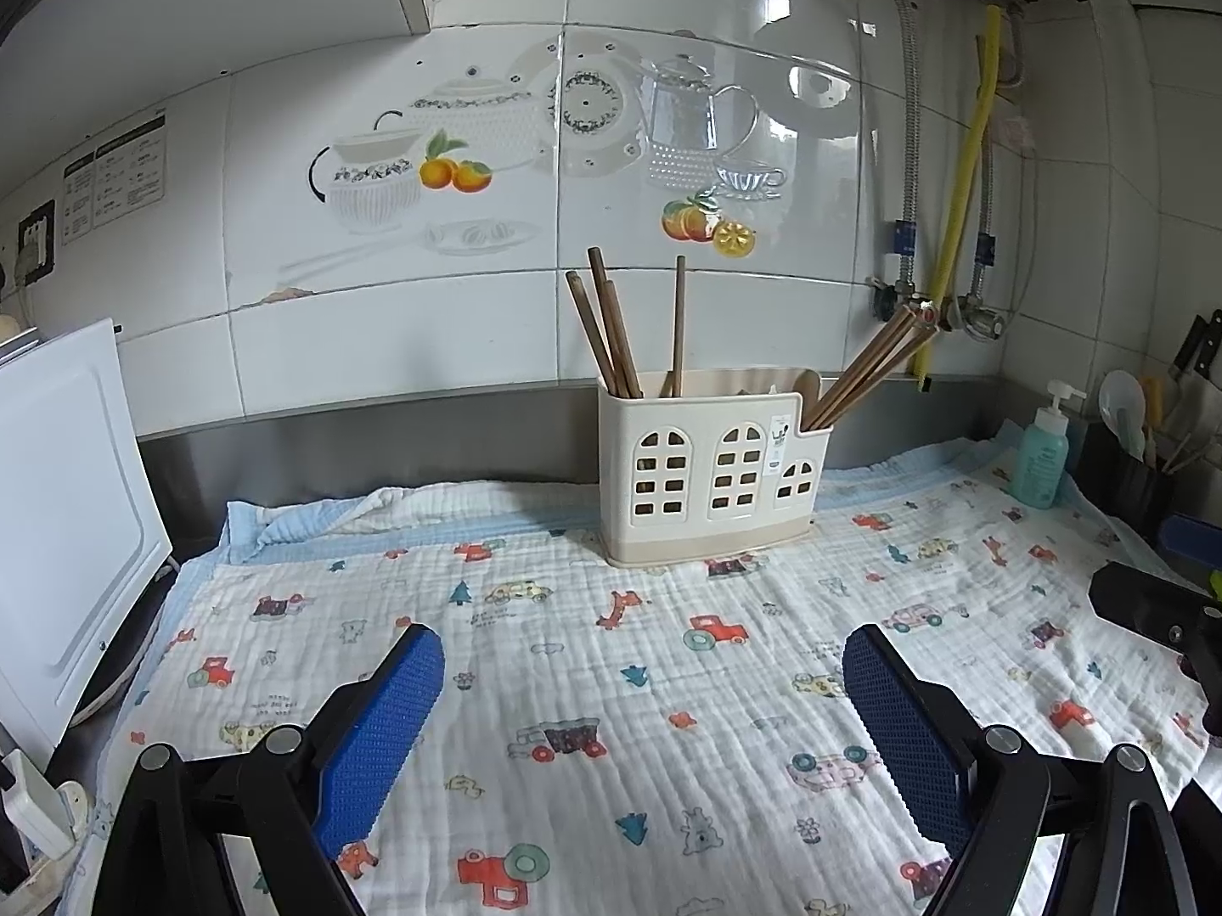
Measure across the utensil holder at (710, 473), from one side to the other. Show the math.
Real size ≈ 15.5 cm
Opposite edges: (711, 370), (718, 555)
Size in the image = sqrt((718 - 711)^2 + (555 - 370)^2) = 185 px
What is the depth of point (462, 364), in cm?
46.2
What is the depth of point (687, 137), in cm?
41.9
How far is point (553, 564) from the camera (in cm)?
41.6
